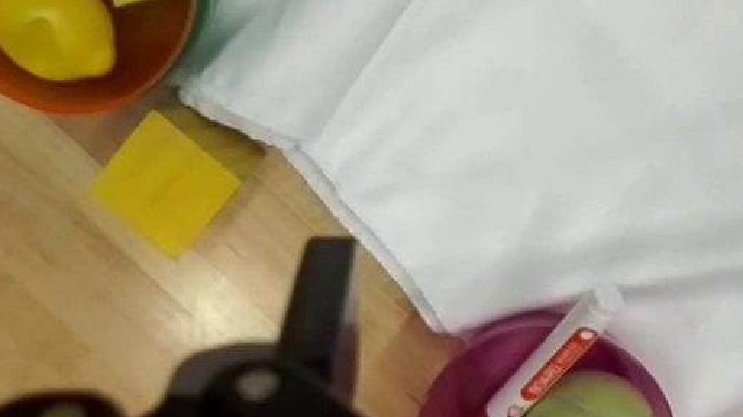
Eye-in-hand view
(1) Imagine someone sliding the big white cloth @ 691,39 over to the lemon. Right or left, in the image?
Solution: left
(2) In the picture, is the big white cloth @ 691,39 further left or further right than the yellow block @ 165,186?
Solution: right
(3) I'm curious, is the yellow block @ 165,186 narrower than 80 mm?
Solution: yes
(4) Which way, up or down in the image, would the yellow block @ 165,186 have to slide to end up at the big white cloth @ 691,39?
Solution: up
